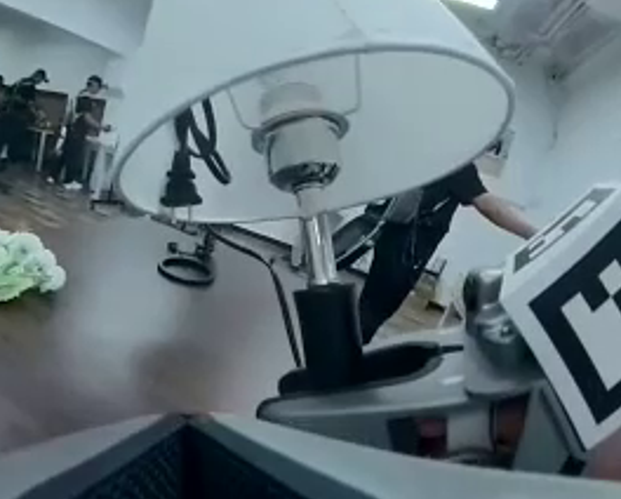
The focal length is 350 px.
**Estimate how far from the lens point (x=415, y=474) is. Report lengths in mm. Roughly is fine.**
77 millimetres

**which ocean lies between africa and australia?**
the indian ocean lies between them.

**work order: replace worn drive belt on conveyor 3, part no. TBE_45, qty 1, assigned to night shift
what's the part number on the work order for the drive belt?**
TBE_45

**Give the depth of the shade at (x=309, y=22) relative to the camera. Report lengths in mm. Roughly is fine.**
105 millimetres

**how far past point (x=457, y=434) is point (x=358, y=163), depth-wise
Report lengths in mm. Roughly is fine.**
111 millimetres

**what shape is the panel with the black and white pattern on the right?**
it's a square panel, seen at an angle.

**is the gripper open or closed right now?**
it looks closed around the black part of the lamp.

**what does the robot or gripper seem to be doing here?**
it seems to be picking up or moving a lamp.

